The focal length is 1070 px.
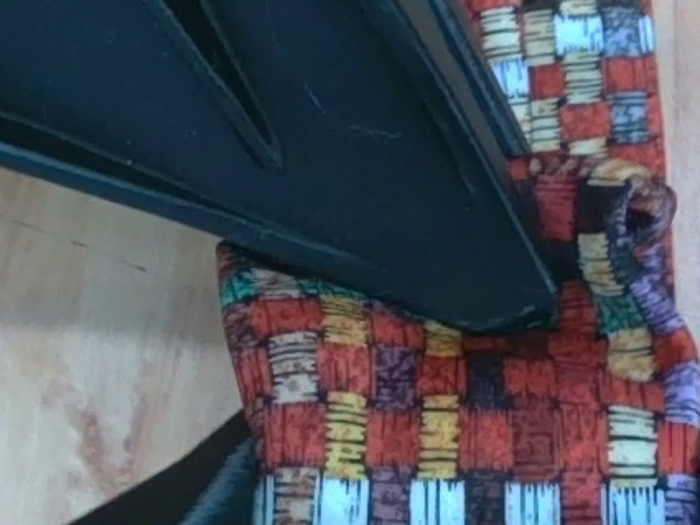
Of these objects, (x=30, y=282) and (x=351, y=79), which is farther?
(x=30, y=282)

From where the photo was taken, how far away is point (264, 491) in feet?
0.388

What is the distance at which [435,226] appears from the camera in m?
0.117

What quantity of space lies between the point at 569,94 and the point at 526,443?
45 millimetres

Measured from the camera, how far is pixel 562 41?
5.29 inches

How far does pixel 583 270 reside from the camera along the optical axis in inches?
4.71

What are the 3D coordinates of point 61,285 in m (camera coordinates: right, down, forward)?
(-0.047, 0.004, 0.184)

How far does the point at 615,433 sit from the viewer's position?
11.3 centimetres

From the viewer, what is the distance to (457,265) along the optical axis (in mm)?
118

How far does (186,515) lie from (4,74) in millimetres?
56

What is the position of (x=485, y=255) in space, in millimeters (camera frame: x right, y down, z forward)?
(15, -1, 117)

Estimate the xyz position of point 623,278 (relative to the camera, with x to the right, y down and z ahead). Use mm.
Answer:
(31, 2, 118)

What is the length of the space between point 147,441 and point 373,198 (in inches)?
2.94

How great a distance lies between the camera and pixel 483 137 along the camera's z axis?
0.380 feet

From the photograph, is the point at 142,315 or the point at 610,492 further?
the point at 142,315

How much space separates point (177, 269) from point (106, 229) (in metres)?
0.015

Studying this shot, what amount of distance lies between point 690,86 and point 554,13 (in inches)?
1.62

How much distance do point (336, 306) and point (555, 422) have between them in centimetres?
2.8

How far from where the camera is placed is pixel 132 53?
119mm

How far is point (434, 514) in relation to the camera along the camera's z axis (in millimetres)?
113
